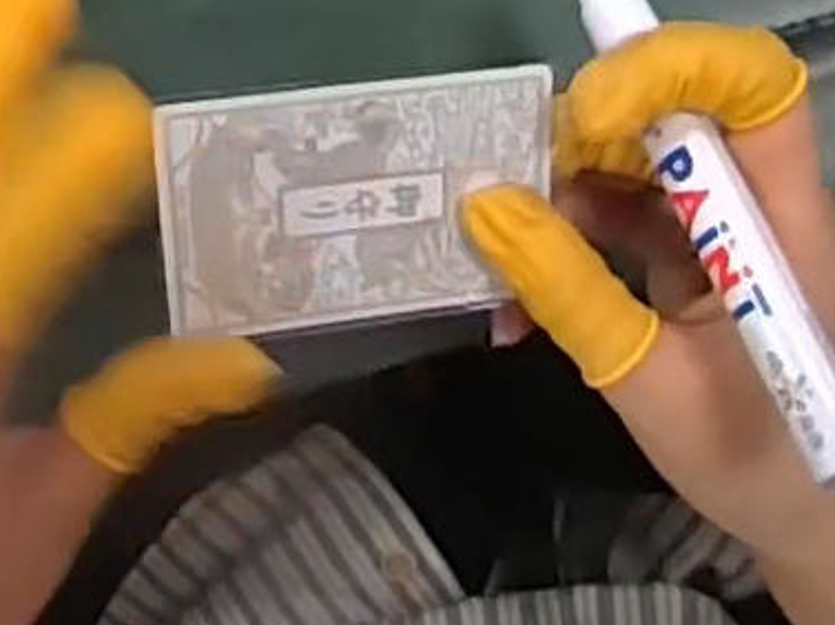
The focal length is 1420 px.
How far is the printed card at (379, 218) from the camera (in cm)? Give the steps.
Endpoints: (158, 220), (549, 178)
Actual size ≈ 8.5 cm
Size in the image = √((549 − 158)² + (220 − 178)²) = 393 px
Depth = focal length × actual size ÷ size in the image = 1420 × 8.5 ÷ 393 = 30.7 cm
